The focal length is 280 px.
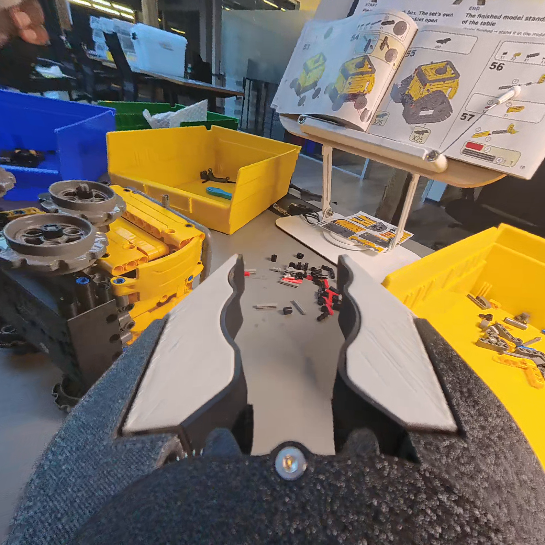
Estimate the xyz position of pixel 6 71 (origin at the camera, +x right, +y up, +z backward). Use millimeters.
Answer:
(-272, 205, -319)

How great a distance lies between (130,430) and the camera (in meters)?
0.06

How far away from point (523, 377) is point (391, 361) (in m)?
0.29

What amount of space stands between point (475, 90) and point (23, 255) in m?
0.40

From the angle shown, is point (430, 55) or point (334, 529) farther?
point (430, 55)

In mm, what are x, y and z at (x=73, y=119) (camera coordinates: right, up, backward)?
(-395, 305, -606)

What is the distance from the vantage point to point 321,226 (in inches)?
18.98

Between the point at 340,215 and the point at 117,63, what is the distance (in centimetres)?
361.5

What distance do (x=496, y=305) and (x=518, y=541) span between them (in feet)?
1.33

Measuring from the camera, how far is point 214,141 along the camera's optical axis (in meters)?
0.65

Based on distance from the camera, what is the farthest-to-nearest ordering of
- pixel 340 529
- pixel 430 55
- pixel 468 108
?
pixel 430 55 > pixel 468 108 > pixel 340 529

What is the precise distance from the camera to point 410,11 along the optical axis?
1.107ft

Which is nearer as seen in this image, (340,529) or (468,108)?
(340,529)

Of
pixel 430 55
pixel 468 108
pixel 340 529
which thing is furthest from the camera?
pixel 430 55

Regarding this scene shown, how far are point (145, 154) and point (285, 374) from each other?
17.22 inches

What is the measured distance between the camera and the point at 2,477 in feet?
0.51

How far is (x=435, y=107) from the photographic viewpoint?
30.6 cm

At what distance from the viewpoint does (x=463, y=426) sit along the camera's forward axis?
0.187 feet

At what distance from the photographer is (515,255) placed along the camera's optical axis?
33.1cm

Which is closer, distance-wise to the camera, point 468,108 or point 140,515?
point 140,515

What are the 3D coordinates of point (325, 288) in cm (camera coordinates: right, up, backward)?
(6.8, -2.1, -34.1)

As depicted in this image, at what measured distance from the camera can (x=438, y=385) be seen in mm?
66

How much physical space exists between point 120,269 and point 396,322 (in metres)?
0.15
